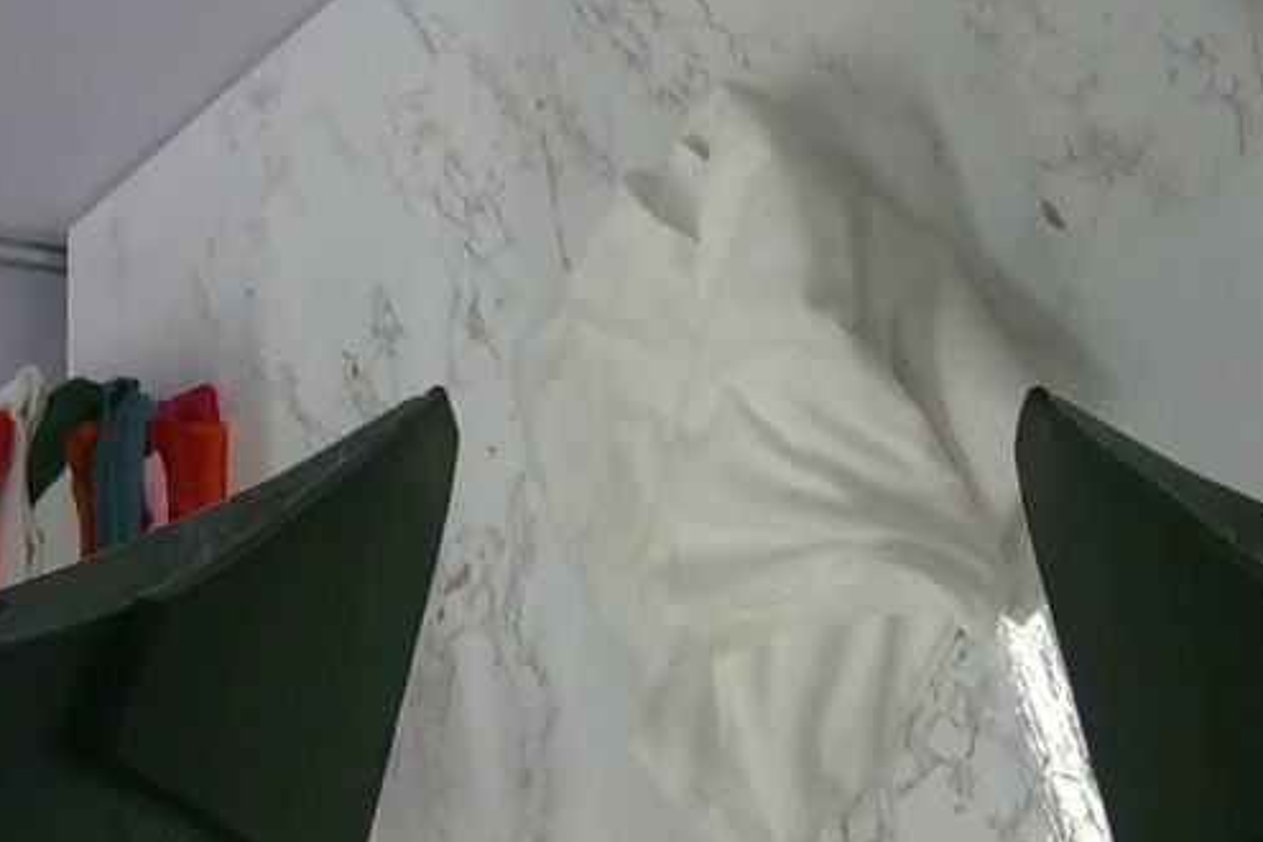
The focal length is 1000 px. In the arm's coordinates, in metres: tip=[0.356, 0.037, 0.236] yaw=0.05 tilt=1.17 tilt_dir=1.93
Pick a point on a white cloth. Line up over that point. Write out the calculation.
White cloth: pixel (769, 386)
Spot straight below the gripper: (1144, 451)
Gap right in the image ≈ -0.105 m
Gap up in the image ≈ 0.023 m
Image right, in the arm's axes = (cos(yaw), sin(yaw)) = (cos(0.05), sin(0.05)) = (0.999, 0.050)
Image up, in the arm's axes = (-sin(yaw), cos(yaw)) = (-0.050, 0.999)
Move = gap right × image right + gap up × image up = -0.105 × (0.999, 0.050) + 0.023 × (-0.050, 0.999) = (-0.106, 0.018) m
New position = tip + move = (0.356, 0.037) + (-0.106, 0.018) = (0.250, 0.055) m
Length of the move = √((-0.106)² + 0.018²) = 0.108 m
Lined up before the move (within 0.02 m)? 0.108 ≥ 0.02, so no
